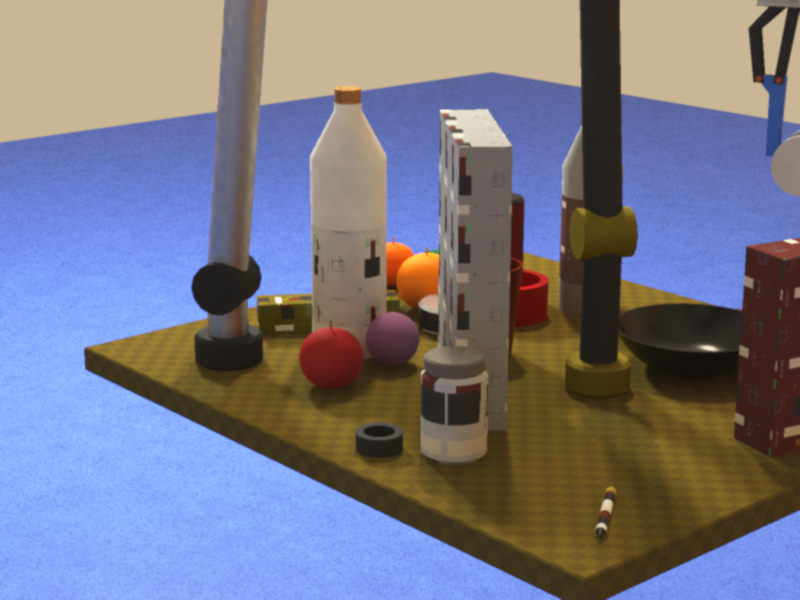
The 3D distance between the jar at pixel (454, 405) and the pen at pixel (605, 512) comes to 0.19 m.
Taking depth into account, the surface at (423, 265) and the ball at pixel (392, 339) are 0.23 m apart.
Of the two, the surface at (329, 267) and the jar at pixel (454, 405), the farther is the surface at (329, 267).
